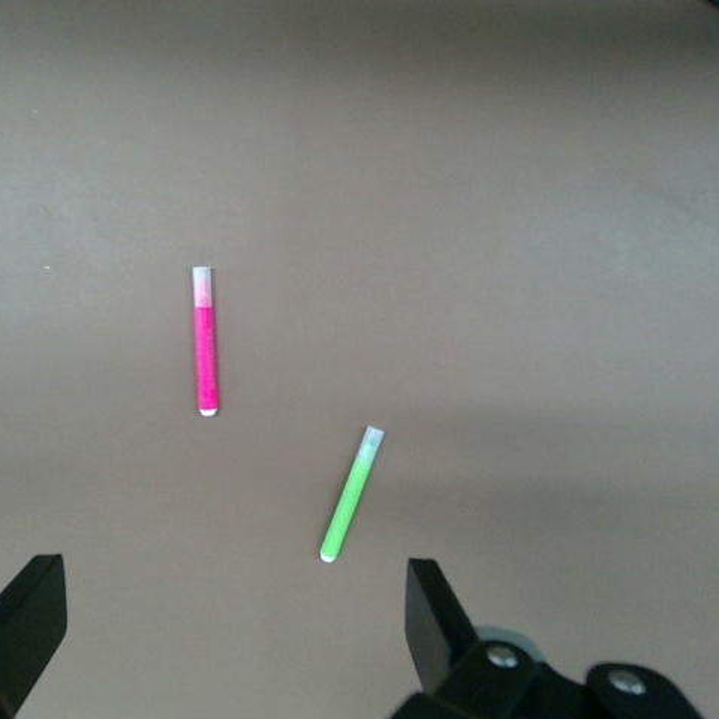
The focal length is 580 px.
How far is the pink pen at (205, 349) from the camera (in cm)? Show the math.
Real size ≈ 13.2 cm
Edge pixels: (202, 267), (208, 415)
Apparent size = √((208 - 202)² + (415 - 267)²) = 148 px
Depth = focal length · real size / apparent size = 580 · 13.2 / 148 = 51.7 cm
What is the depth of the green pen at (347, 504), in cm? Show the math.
Real size ≈ 13.3 cm
Edge pixels: (326, 560), (377, 427)
Apparent size = √((377 - 326)² + (560 - 427)²) = 142 px
Depth = focal length · real size / apparent size = 580 · 13.3 / 142 = 54.3 cm
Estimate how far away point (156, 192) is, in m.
0.508
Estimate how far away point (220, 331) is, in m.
0.520
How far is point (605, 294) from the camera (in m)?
0.508
